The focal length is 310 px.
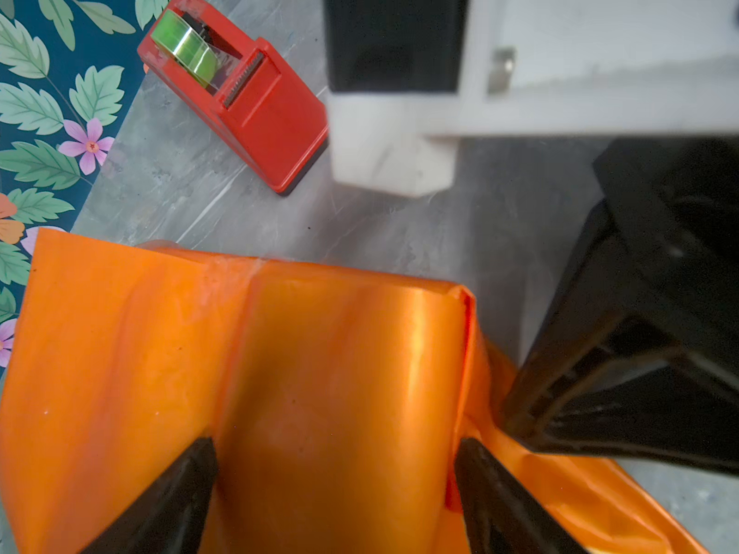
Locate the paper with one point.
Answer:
(321, 383)

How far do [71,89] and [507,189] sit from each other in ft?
1.578

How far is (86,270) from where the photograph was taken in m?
0.132

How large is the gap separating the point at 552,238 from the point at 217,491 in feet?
0.514

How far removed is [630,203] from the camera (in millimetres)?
76

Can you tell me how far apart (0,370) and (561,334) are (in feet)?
1.831

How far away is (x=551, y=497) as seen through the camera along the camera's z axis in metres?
0.117

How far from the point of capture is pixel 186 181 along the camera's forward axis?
265mm

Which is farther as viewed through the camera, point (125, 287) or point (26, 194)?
point (26, 194)

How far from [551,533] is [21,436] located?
0.206 meters

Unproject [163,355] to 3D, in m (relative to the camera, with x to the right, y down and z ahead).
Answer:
(-0.075, 0.027, 0.105)

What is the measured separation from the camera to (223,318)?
0.103m

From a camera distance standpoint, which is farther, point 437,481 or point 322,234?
point 322,234

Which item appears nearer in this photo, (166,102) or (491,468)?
(491,468)

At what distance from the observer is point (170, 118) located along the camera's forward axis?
0.307 meters

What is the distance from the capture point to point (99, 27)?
34.1 cm

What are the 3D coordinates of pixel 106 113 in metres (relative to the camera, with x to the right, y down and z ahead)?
(-0.335, -0.195, 0.364)

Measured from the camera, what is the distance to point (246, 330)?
9.6cm
